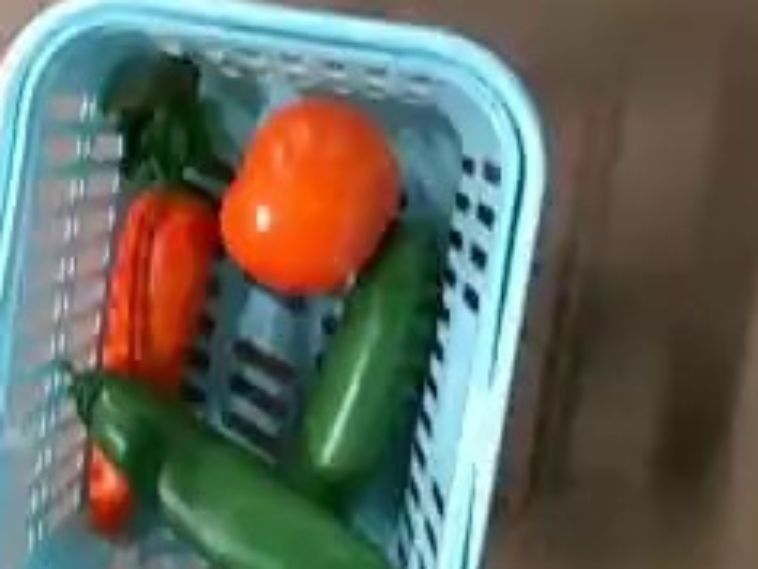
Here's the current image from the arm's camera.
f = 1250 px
1. Laying a cloth over one half of the frame, right or left, which half leaves the part of the shopping basket @ (242, 374) covered?
left
2. In a vertically flipped version of this photo, is the shopping basket @ (242, 374) on the left or right?
left
